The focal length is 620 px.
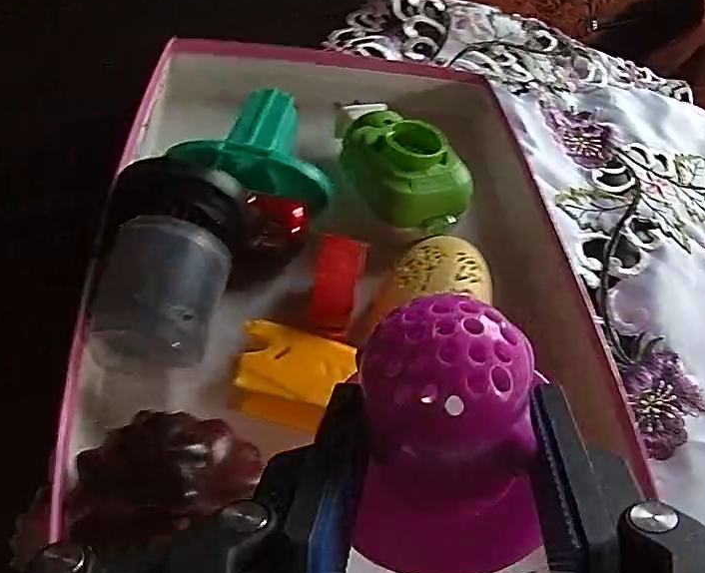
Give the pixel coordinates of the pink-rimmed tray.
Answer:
[540,220]

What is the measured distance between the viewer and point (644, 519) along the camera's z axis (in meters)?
0.070

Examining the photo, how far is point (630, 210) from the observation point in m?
0.342

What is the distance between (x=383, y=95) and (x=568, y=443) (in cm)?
28.6

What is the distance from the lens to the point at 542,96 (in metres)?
0.409

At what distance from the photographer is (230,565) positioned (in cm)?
7.1

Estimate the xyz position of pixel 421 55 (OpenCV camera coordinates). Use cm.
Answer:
(4.6, -16.0, 40.3)

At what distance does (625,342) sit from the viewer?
0.911ft

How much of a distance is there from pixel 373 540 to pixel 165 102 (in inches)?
10.71

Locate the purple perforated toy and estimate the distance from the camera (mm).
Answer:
[445, 427], 94 mm

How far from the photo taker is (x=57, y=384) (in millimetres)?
210

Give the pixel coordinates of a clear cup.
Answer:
(159, 285)

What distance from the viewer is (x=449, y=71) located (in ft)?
1.115

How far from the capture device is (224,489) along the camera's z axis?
15.9 cm

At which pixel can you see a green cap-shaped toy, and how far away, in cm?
[404,168], 26.1 cm

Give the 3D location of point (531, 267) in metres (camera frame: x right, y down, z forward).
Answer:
(0.084, -0.009, 0.280)

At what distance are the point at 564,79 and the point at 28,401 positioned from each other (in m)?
0.424

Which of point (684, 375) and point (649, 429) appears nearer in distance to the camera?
point (649, 429)

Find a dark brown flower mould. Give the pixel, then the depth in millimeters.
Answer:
(159, 479), 129 millimeters

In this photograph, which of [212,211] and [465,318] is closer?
[465,318]

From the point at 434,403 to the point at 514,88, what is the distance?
1.199 ft

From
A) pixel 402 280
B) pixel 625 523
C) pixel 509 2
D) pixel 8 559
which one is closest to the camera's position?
pixel 625 523
